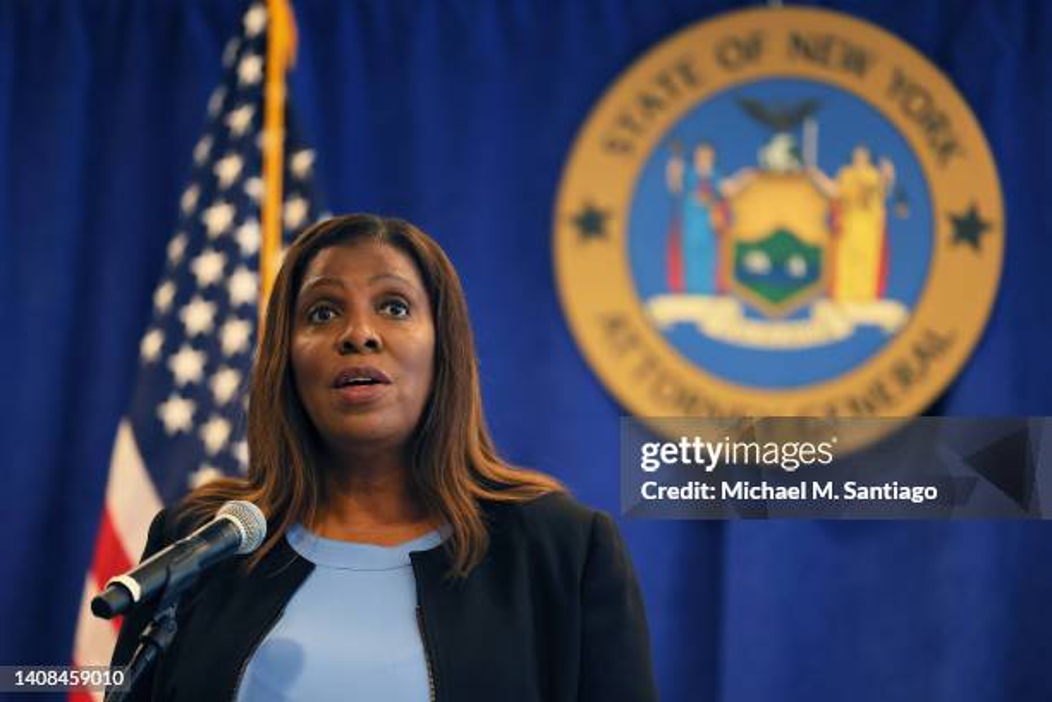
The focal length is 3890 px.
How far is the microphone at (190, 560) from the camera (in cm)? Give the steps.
Opposite edges: (99, 618), (261, 511)
True size across the view ≈ 18.3 cm
Apparent size = sqrt((261 - 99)^2 + (618 - 511)^2) = 194 px
Depth = focal length * true size / apparent size = 3890 * 18.3 / 194 = 366.9 cm
